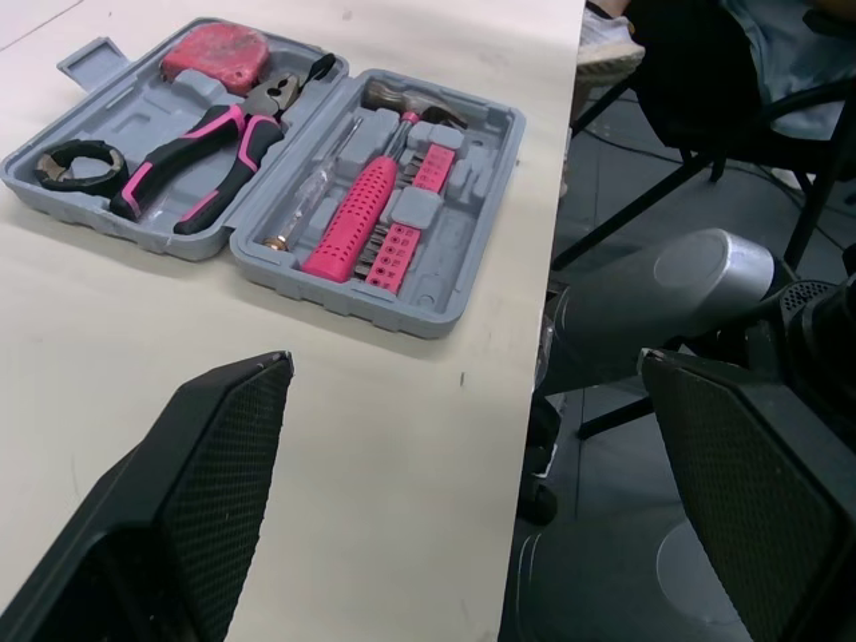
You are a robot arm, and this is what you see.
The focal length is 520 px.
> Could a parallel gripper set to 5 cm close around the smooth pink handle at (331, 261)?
yes
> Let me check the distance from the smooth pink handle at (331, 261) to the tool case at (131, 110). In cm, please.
It's about 17.3 cm.
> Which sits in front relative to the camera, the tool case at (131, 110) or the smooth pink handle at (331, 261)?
The smooth pink handle is closest.
